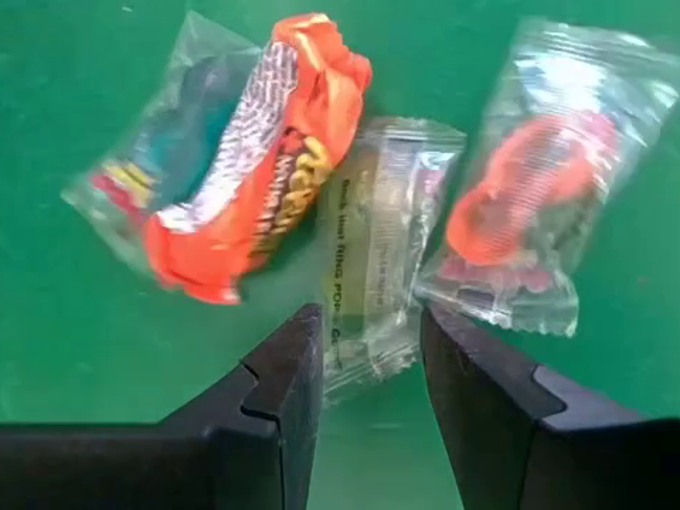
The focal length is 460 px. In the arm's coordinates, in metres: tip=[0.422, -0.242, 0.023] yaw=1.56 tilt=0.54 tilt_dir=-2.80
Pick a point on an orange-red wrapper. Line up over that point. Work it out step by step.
Orange-red wrapper: at (272, 156)
Where the gripper would land: (390, 330)
Gap right in the image: about -0.027 m
Gap up in the image: about 0.043 m
Image right, in the arm's axes = (cos(yaw), sin(yaw)) = (cos(1.56), sin(1.56)) = (0.011, 1.000)
Image up, in the arm's axes = (-sin(yaw), cos(yaw)) = (-1.000, 0.011)
Move = gap right * image right + gap up * image up = -0.027 * (0.011, 1.000) + 0.043 * (-1.000, 0.011) = (-0.043, -0.027) m
Goal = tip + move = (0.422, -0.242) + (-0.043, -0.027) = (0.379, -0.269) m
Length of the move = sqrt((-0.043)^2 + (-0.027)^2) = 0.051 m
Lined up already (within 0.02 m)? 0.051 >= 0.02, so no
